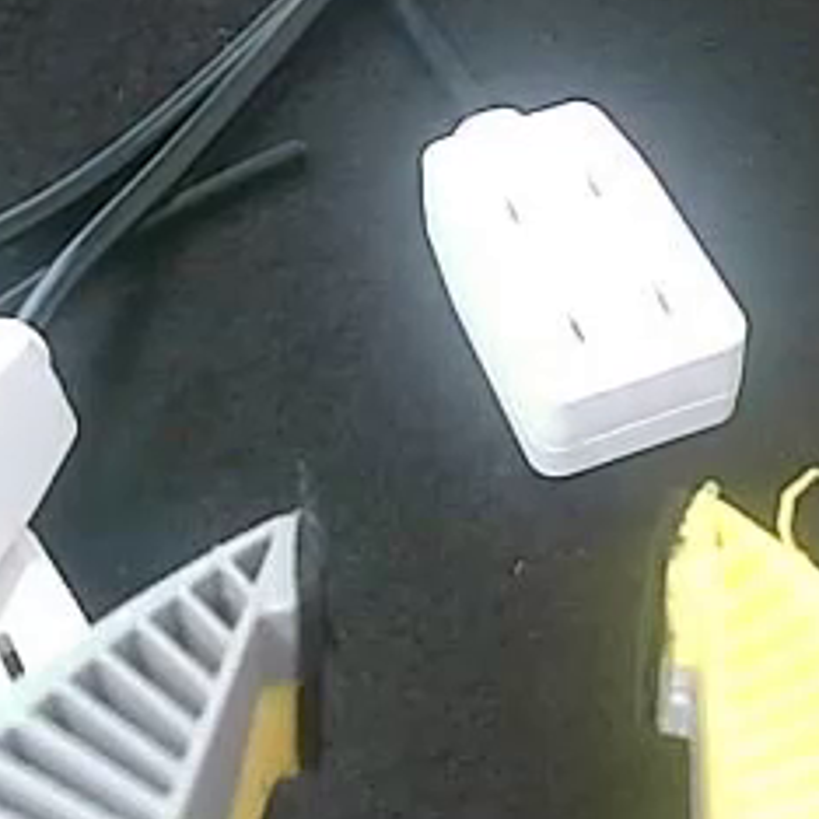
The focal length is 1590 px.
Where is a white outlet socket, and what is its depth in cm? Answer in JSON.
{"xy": [586, 285], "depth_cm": 20.5}
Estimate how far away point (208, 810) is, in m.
0.09
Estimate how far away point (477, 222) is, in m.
0.21
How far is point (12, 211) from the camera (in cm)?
23.1
